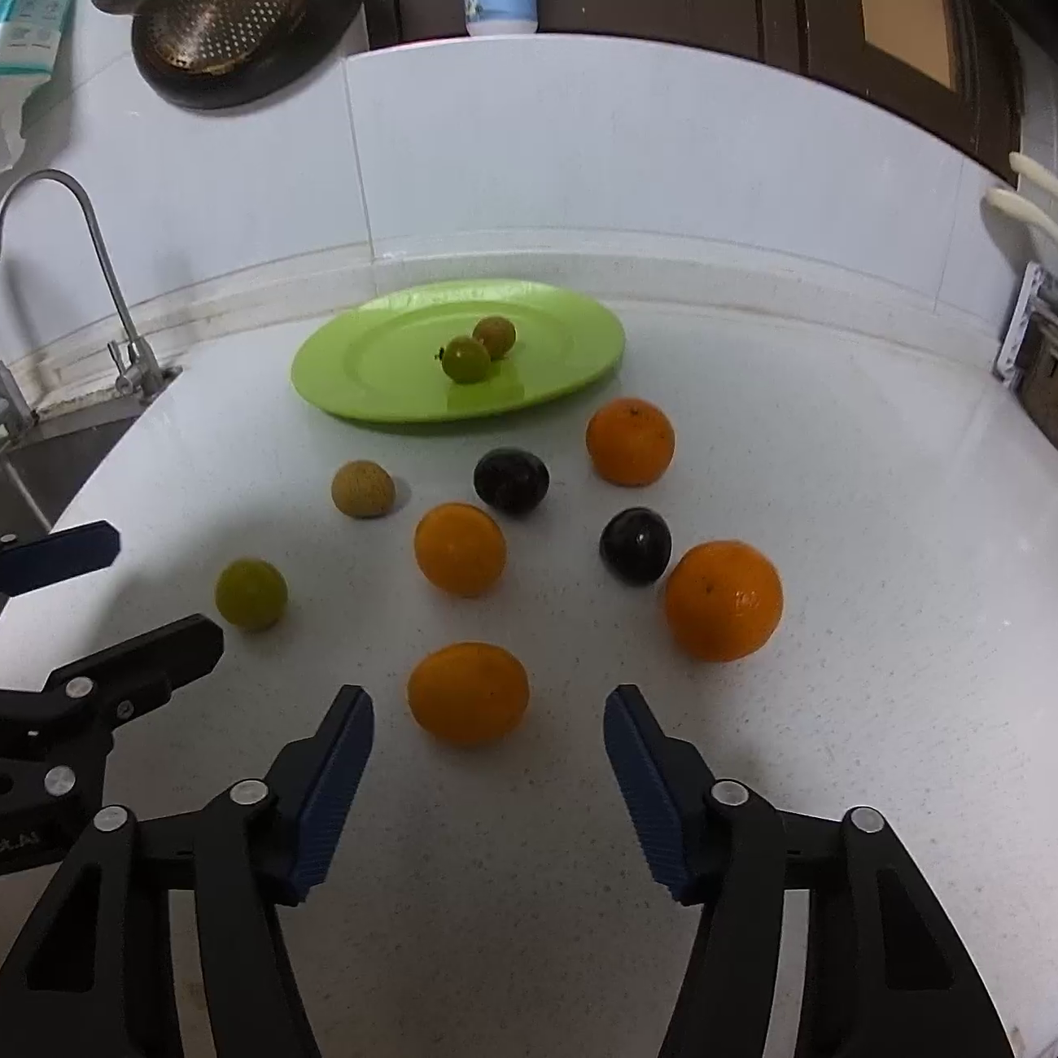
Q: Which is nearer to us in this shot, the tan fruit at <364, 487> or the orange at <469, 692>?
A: orange
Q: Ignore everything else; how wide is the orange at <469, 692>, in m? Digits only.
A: 0.035
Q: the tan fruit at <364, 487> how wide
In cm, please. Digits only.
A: 2.8
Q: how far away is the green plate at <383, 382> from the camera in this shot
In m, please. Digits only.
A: 0.292
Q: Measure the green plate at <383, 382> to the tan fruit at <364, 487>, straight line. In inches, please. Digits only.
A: 4.7
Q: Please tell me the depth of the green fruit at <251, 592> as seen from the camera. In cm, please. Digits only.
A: 16.9
